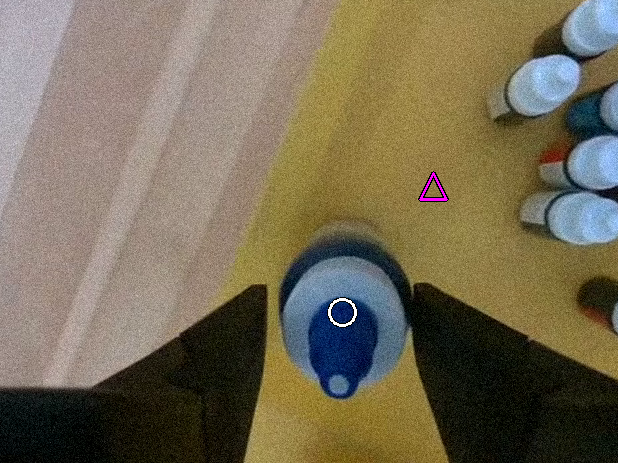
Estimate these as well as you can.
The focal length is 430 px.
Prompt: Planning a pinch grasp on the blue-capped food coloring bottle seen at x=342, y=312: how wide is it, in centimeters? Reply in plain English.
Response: The blue-capped food coloring bottle seen at x=342, y=312: about 3 cm.

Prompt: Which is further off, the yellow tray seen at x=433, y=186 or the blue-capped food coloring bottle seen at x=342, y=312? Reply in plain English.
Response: The yellow tray.

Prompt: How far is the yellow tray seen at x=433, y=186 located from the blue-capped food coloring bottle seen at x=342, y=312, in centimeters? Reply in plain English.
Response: Approximately 12 cm.

